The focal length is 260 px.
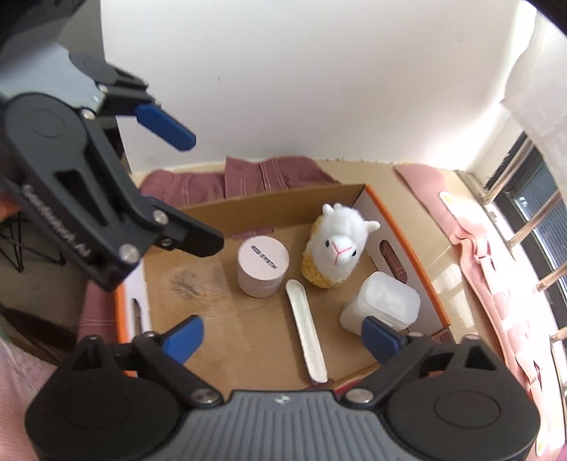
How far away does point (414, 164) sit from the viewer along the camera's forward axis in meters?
0.578

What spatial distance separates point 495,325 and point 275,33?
0.597 metres

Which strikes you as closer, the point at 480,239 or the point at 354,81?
the point at 354,81

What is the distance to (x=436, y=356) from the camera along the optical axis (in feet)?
0.246

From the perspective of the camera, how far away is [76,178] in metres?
0.069

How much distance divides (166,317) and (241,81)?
354mm

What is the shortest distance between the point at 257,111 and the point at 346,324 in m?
0.356

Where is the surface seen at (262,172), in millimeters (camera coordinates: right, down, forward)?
(-36, -143, 437)

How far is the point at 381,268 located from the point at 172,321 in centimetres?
29.5

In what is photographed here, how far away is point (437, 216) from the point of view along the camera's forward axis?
0.491 metres

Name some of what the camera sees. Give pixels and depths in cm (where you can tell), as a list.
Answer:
- flat white strip [306, 333]: 30.5 cm
- pink round jar [262, 264]: 29.8 cm
- open cardboard box [269, 205]: 34.7 cm
- clear plastic container [381, 308]

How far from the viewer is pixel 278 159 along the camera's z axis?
470 millimetres

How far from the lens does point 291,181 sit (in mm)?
445

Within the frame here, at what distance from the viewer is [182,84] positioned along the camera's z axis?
31.5 centimetres

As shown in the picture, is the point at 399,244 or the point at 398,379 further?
the point at 399,244

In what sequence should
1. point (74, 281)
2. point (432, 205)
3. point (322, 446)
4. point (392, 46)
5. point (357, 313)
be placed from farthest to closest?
point (74, 281) > point (432, 205) > point (392, 46) > point (357, 313) > point (322, 446)

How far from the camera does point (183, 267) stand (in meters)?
0.334

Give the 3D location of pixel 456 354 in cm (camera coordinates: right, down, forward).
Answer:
(5.7, 3.2, 6.9)
